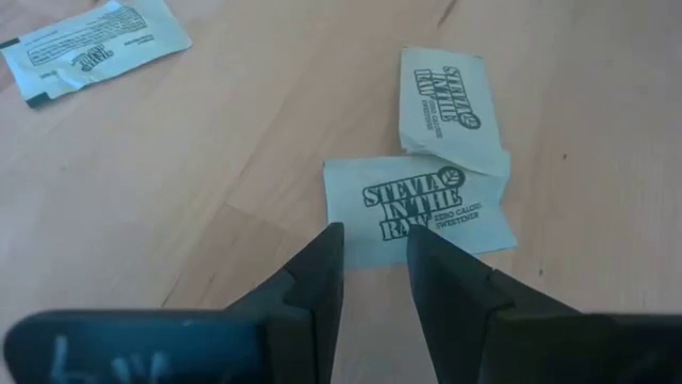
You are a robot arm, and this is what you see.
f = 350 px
> Suppose the white packet at (449, 122) moved straight down the image without any sideways drift. Would it end up in the left half of the frame?
No.
> Tapping the white packet at (449, 122) on its right edge sends it which way, away from the centre or toward the centre of the image?
Toward the centre.
